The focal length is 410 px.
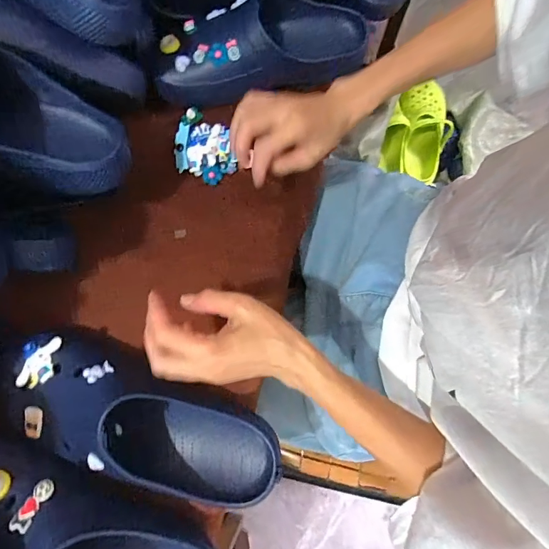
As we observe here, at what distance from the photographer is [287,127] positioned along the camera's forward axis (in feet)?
1.287

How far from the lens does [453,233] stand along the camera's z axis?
1.215 ft

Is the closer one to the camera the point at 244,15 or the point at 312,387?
the point at 312,387

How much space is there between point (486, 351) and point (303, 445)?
42.3 centimetres

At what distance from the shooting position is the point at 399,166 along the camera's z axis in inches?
41.16

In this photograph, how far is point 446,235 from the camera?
0.381 m

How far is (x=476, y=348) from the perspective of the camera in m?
0.271

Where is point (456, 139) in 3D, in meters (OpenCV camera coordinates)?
(0.507, -0.379, 1.144)

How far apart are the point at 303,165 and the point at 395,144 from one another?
66.7 centimetres

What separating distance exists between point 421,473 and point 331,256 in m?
0.306

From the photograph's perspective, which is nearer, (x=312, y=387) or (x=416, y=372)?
(x=312, y=387)

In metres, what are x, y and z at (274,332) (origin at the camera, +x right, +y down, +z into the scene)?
(0.000, 0.048, 0.344)

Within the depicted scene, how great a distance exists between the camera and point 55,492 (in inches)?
14.44

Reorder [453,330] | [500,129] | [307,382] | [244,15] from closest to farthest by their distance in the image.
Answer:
[453,330], [307,382], [244,15], [500,129]

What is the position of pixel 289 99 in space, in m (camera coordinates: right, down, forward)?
(0.015, -0.180, 0.409)

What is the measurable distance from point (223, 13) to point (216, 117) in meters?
0.126

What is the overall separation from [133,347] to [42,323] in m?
0.104

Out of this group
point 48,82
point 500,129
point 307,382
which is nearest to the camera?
point 307,382

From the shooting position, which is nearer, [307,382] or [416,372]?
[307,382]

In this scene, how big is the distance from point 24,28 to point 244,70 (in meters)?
0.236

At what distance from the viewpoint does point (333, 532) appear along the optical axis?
1068mm

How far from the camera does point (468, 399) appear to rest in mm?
265

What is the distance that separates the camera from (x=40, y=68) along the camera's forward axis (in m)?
0.393
